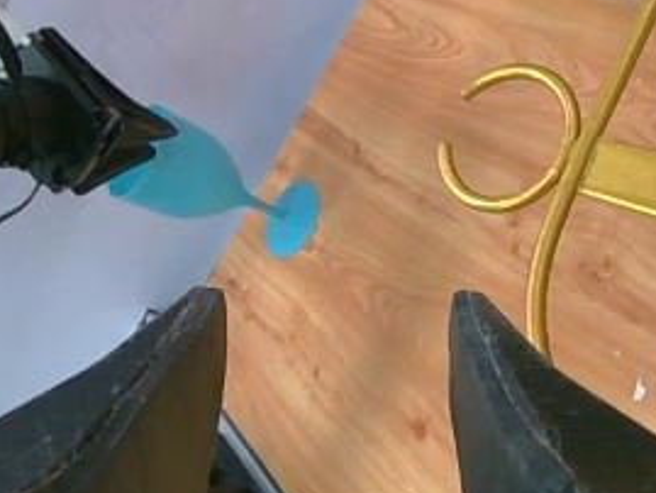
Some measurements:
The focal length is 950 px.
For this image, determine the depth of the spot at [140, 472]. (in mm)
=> 97 mm
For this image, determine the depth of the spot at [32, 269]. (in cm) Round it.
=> 94 cm
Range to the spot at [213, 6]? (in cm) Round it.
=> 91 cm
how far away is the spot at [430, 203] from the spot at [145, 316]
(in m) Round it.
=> 0.41 m
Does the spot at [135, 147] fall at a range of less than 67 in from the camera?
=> yes
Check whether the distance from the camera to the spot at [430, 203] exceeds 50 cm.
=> yes
